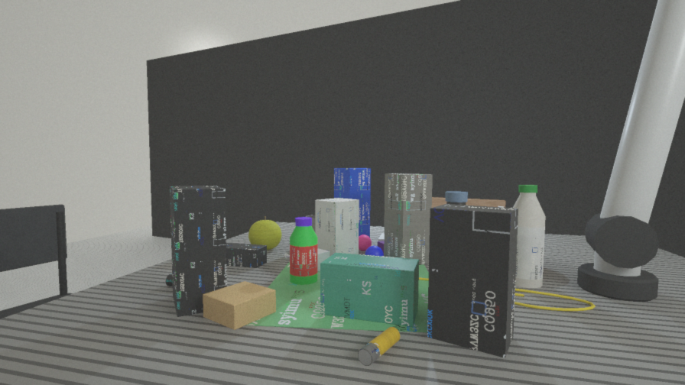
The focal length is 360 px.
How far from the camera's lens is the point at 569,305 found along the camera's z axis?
54.9 cm

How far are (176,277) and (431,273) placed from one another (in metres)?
0.343

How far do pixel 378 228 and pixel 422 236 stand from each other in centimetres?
46.4

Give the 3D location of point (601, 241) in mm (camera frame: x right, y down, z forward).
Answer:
(420, 79, 585)

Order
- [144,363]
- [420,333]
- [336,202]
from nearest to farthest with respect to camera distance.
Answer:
[144,363]
[420,333]
[336,202]

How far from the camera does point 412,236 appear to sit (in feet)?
2.485

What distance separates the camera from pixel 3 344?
16.68 inches

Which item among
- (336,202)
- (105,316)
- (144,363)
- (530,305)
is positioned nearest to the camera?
(144,363)

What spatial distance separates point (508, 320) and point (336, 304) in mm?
218

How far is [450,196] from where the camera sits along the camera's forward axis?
1.634 ft

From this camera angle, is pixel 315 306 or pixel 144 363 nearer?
pixel 144 363

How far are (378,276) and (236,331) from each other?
19.5cm

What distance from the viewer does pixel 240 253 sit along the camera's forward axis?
751 millimetres

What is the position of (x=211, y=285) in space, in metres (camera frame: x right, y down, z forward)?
(-0.189, 0.134, 0.520)

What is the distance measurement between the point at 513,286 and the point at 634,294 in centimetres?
29.4

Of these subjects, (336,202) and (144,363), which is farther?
(336,202)

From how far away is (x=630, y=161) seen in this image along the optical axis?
577mm

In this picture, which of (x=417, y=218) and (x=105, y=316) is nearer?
(x=105, y=316)

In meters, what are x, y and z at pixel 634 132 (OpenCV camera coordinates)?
(0.467, -0.096, 0.575)

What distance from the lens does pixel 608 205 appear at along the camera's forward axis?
0.604m

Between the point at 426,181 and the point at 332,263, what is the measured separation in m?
0.348

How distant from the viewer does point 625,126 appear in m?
0.594

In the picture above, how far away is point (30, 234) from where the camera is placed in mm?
1445
